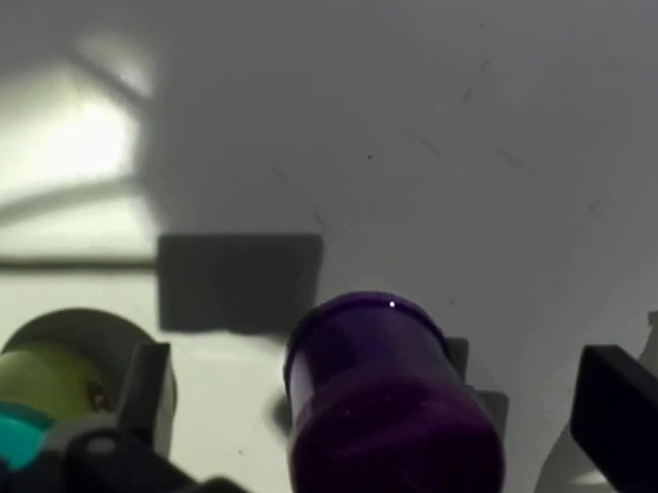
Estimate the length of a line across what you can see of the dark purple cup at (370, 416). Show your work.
True size ≈ 4.0 cm
Endpoints: (292, 422), (486, 408)
Size in pixels = √((486 - 292)² + (422 - 408)²) = 195 px
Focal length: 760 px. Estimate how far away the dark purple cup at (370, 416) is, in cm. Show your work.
Distance from the camera = focal length × true size / size in pixels = 760 × 4.0 / 195 = 15.6 cm
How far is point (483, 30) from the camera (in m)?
0.182
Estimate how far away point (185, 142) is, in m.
0.194
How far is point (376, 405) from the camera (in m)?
0.154
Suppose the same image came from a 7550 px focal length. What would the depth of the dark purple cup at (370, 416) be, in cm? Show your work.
Distance from the camera = focal length × true size / size in pixels = 7550 × 4.0 / 195 = 154.9 cm
